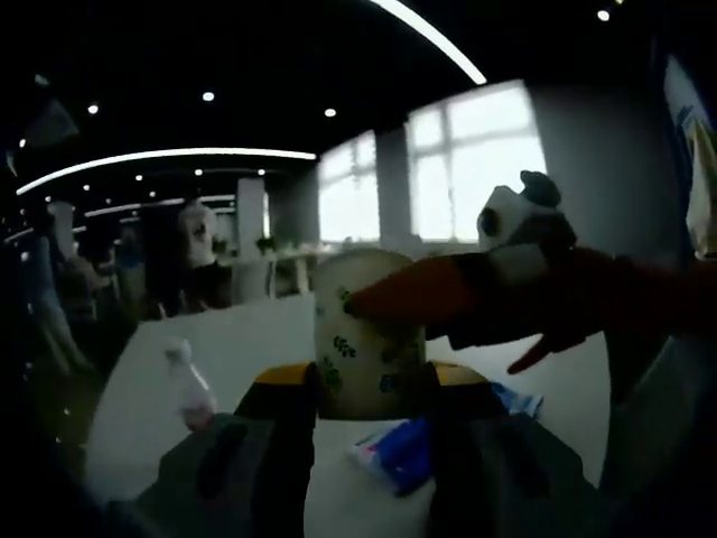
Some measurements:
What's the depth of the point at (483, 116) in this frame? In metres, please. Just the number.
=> 2.013
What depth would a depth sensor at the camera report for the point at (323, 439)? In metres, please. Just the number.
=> 0.259
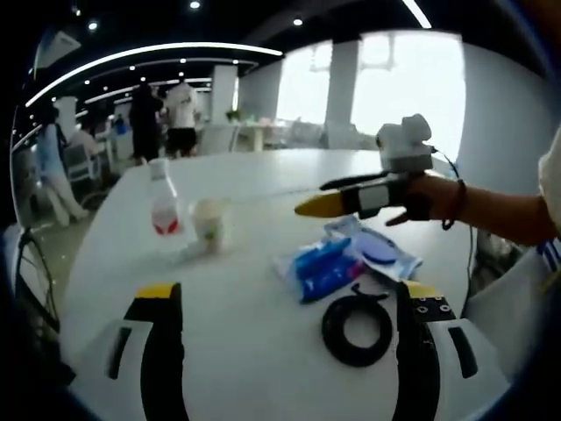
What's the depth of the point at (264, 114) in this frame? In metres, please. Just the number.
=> 4.764
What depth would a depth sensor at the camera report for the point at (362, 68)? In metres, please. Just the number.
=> 2.144
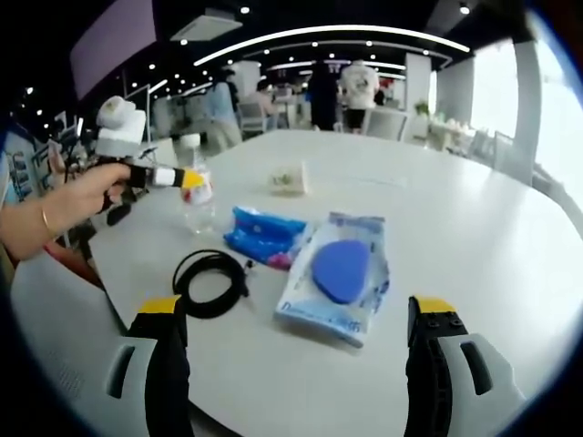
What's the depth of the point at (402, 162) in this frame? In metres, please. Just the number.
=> 0.611
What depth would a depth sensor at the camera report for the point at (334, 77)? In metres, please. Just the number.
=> 2.163
